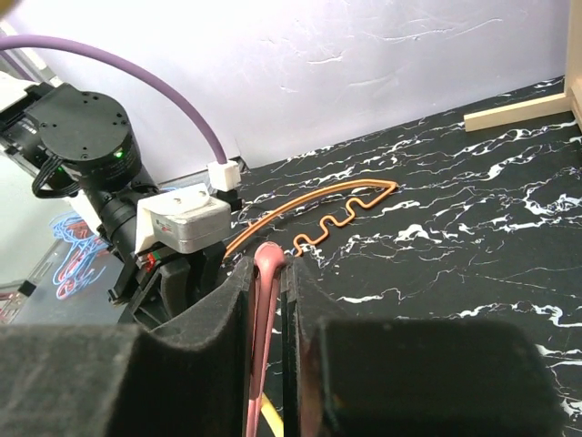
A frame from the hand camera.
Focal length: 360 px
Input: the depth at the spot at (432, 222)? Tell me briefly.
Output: 45.7 cm, roughly.
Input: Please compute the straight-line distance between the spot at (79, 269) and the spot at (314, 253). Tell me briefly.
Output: roughly 53.4 cm
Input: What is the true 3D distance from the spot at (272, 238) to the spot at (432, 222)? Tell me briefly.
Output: Roughly 24.3 cm.
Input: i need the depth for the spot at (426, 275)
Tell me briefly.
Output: 41.0 cm.
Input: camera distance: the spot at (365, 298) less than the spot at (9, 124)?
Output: No.
